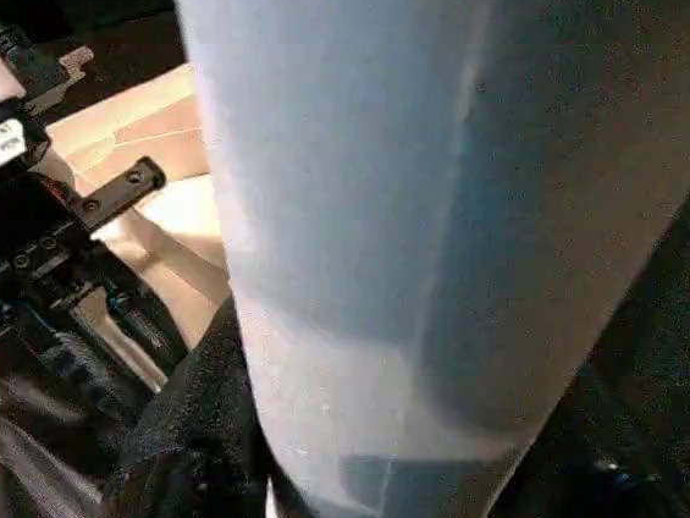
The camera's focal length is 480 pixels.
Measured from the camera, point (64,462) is eight inches away.
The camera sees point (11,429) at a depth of eight inches.
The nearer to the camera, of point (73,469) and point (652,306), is point (73,469).
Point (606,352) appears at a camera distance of eight inches.
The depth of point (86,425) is eight inches.
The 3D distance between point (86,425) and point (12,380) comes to two inches.
